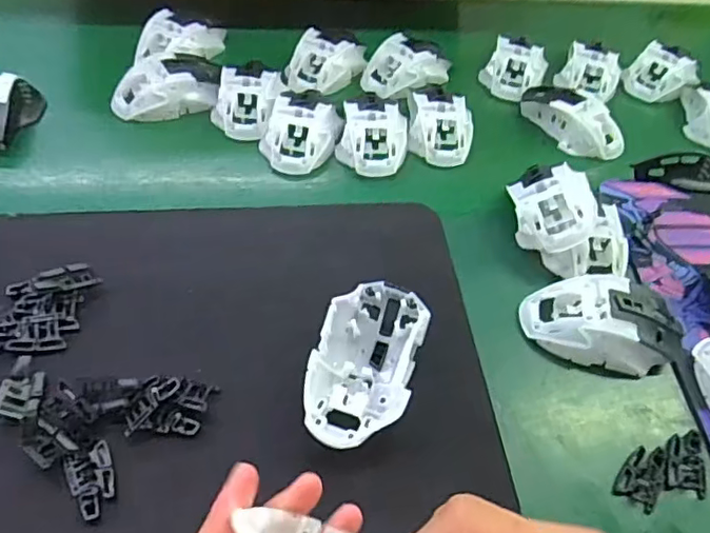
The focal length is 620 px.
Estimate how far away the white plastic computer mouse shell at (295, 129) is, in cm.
58.7
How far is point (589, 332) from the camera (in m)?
0.447
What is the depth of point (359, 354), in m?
0.395
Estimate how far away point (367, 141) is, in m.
0.569
